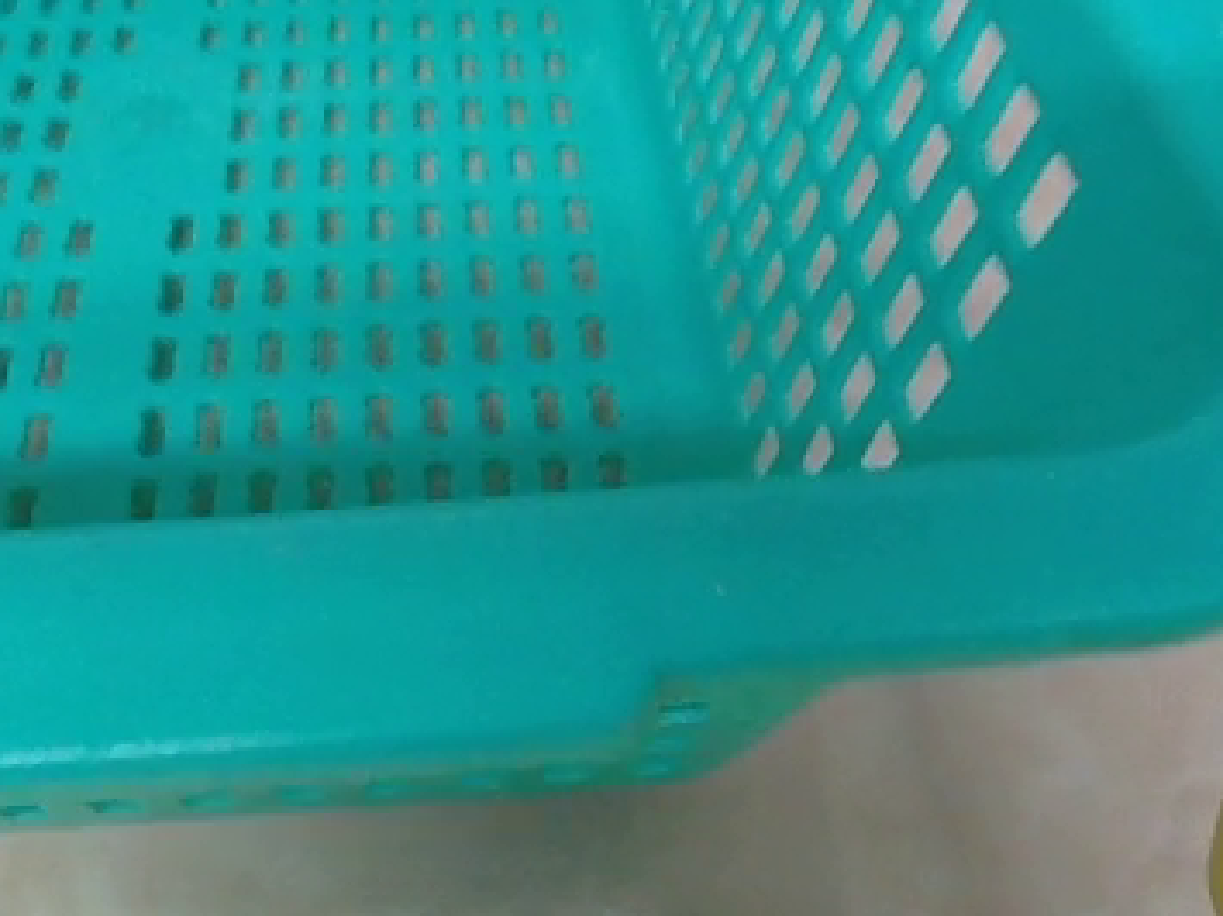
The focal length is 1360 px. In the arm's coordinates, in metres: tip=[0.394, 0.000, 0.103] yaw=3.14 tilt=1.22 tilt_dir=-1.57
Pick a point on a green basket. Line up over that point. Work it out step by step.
Green basket: at (480, 649)
Going straight down, the gripper lands at: (554, 815)
Gap right in the picture ≈ -0.004 m
Gap up in the picture ≈ 0.002 m
Picture right, in the arm's axes = (cos(yaw), sin(yaw)) = (cos(3.14), sin(3.14)) = (-1.000, 0.002)
Picture up, in the arm's axes = (-sin(yaw), cos(yaw)) = (-0.002, -1.000)
Move = gap right × picture right + gap up × picture up = -0.004 × (-1.000, 0.002) + 0.002 × (-0.002, -1.000) = (0.004, -0.002) m
Goal = tip + move = (0.394, 0.000) + (0.004, -0.002) = (0.398, -0.002) m
Length of the move = √(0.004² + (-0.002)²) = 0.004 m
Lined up already (within 0.02 m)? 0.004 < 0.02, so yes
